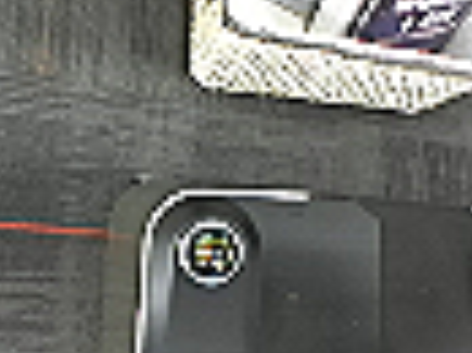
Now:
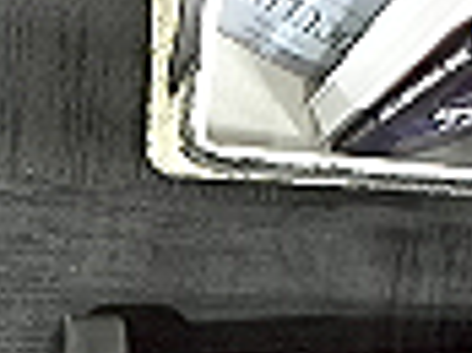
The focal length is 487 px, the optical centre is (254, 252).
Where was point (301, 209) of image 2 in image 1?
[308, 122]
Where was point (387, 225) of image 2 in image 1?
[379, 140]
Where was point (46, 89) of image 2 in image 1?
[119, 24]
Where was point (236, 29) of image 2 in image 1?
out of view
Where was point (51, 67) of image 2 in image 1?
[124, 9]
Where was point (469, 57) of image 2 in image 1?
out of view
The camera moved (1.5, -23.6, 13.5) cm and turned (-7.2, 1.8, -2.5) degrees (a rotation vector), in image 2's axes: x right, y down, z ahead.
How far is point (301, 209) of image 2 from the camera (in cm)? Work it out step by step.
Match in image 1: (308, 122)
Lens distortion: small
Without the rotation = (308, 122) rotated by (7.2, -1.8, 2.5) degrees = (302, 57)
Parallax in y = 57 - 209 = -152 px
Pixels from centre = 57 - 252 = -195 px
Depth = (focal length * move down - pixels from centre * move ahead) / parallax = (487 * (-23.6) - (-195) * 13.5) / (-152) = (-11493.2 - (-2632.5)) / (-152) = -8860.7 / (-152) = 58.3 cm
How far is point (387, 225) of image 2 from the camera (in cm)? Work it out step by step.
Match in image 1: (379, 140)
Lens distortion: small
Without the rotation = (379, 140) rotated by (7.2, -1.8, 2.5) degrees = (373, 80)
Parallax in y = 80 - 225 = -145 px
Pixels from centre = 80 - 252 = -172 px
Depth = (focal length * move down - pixels from centre * move ahead) / parallax = (487 * (-23.6) - (-172) * 13.5) / (-145) = (-11493.2 - (-2322)) / (-145) = -9171.2 / (-145) = 63.2 cm
